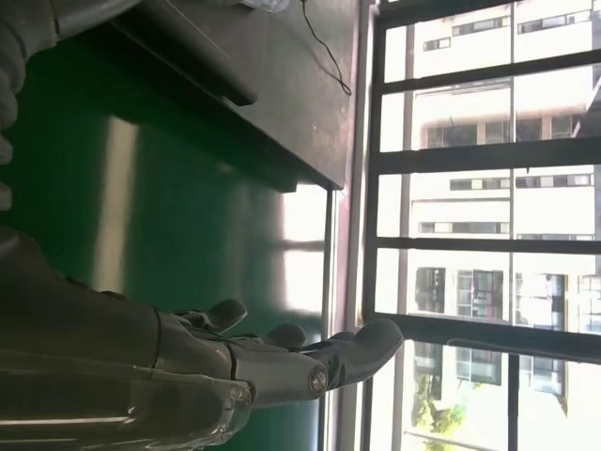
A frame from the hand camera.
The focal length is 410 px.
Input: What is the distance between the camera and the surface at (40, 233)? Give it in meters. Answer in JSON.
Output: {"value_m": 0.28}
Input: Please tell me the depth of the surface at (597, 205) as seen from the camera. Give it in meters. Answer in JSON.
Output: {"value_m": 1.99}
Input: Compute the depth of the surface at (555, 264) in camera coordinates. Give it in meters. Answer in JSON.
Output: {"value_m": 2.04}
Input: How far does the surface at (482, 251) lie from the point of view of this shot? Give it in meters. Answer in JSON.
Output: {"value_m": 2.19}
